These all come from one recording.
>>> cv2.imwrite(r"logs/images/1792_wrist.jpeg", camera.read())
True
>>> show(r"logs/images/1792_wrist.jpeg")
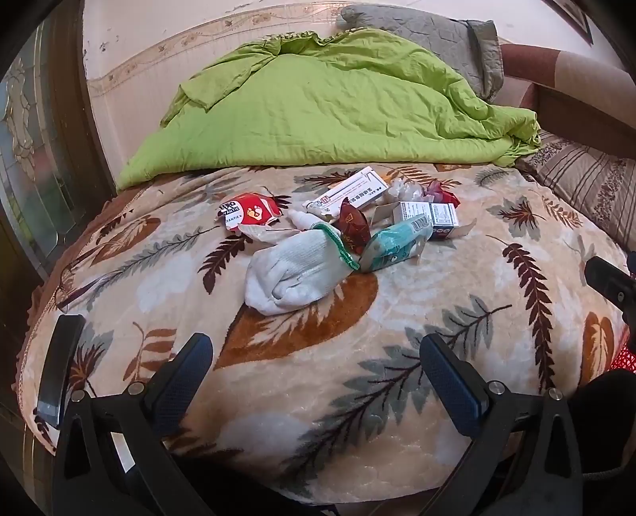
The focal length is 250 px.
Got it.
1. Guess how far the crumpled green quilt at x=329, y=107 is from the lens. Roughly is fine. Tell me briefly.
Looks like 535 mm.
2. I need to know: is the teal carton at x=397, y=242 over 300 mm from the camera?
Nope.
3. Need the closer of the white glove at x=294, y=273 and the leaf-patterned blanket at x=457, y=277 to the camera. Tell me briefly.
Should be the white glove.
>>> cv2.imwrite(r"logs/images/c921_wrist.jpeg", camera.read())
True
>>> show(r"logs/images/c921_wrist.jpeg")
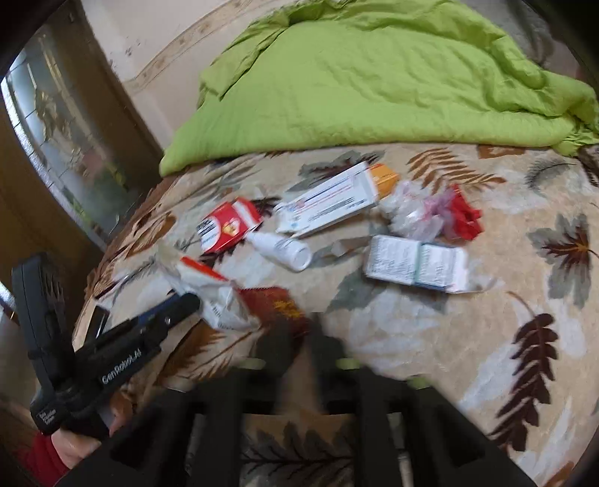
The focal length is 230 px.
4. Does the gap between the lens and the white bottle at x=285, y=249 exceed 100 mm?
Yep.
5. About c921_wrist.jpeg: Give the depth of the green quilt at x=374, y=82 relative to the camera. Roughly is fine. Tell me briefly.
Close to 350 mm.
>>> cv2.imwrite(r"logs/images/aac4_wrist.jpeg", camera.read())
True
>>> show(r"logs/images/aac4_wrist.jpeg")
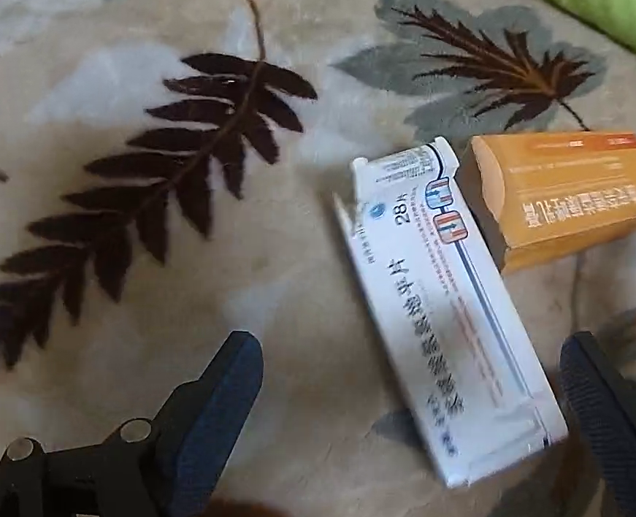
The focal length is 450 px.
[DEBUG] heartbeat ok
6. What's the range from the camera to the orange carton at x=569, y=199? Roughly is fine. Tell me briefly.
157 mm.
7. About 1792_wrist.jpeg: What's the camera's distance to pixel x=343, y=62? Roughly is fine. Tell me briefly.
About 596 mm.
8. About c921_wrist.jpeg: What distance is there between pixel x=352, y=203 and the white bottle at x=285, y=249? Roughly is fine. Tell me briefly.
Best guess: 85 mm.
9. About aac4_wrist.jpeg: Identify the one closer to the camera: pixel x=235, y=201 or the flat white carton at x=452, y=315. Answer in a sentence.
The closer one is the flat white carton at x=452, y=315.
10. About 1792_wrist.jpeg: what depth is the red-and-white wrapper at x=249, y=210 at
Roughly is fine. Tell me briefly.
Maybe 325 mm.
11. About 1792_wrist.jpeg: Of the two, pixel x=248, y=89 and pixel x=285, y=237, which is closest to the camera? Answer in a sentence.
Pixel x=285, y=237 is nearer.
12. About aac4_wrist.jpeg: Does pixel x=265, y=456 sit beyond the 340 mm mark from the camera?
Nope.
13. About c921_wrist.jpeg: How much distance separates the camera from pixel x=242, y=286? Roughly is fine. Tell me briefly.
256 mm from the camera.
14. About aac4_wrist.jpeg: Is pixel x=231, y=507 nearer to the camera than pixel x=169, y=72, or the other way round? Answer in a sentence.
Pixel x=231, y=507 is closest.
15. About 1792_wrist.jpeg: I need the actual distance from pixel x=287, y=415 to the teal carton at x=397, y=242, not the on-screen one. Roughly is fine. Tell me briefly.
About 177 mm apart.
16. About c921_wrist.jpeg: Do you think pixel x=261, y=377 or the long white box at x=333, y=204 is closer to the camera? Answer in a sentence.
Pixel x=261, y=377 is closer to the camera.
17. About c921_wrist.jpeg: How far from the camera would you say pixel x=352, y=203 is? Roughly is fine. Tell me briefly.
Depth: 230 mm.
